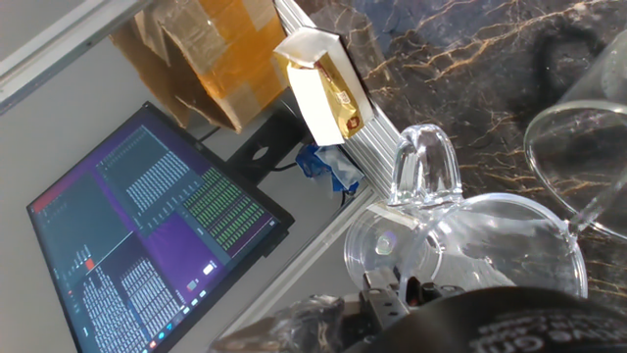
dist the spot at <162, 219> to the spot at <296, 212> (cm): 26.1
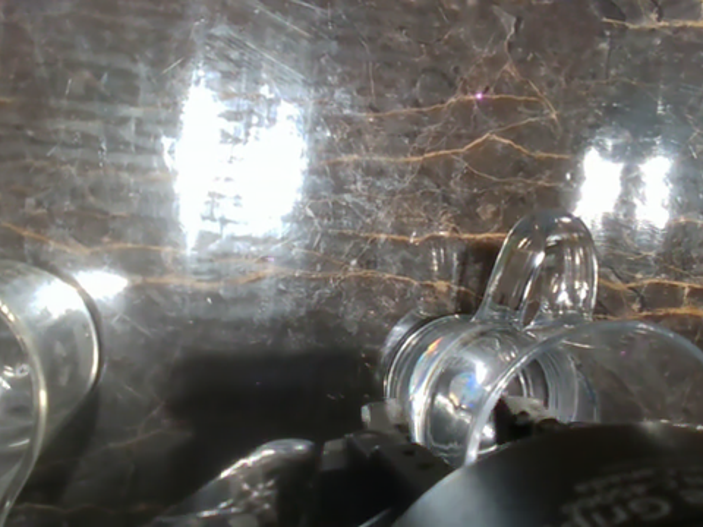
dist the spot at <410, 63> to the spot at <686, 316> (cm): 19.0
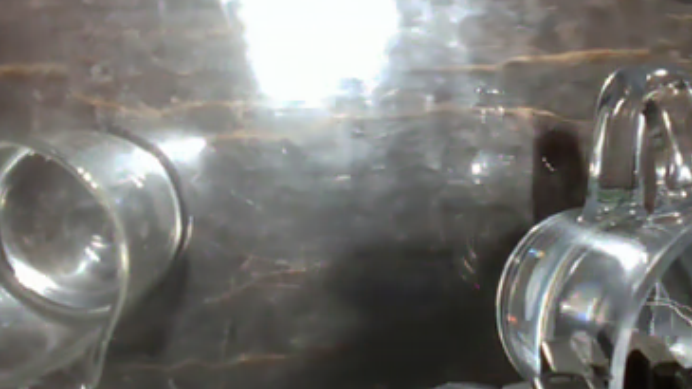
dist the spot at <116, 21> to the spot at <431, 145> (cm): 14.5
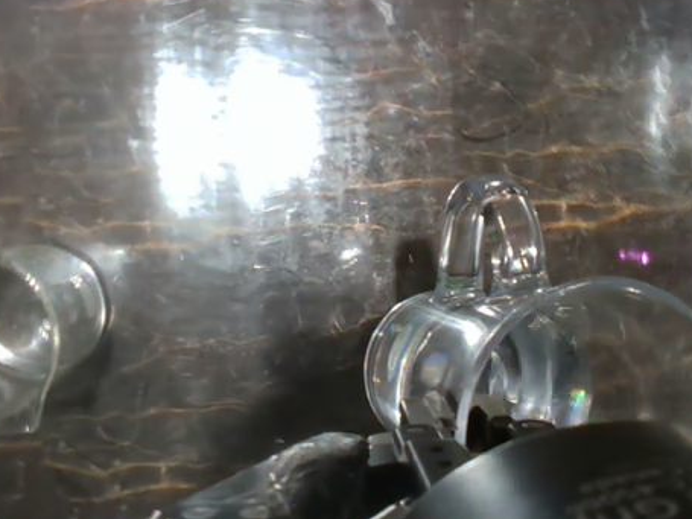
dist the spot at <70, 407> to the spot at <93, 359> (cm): 3.1
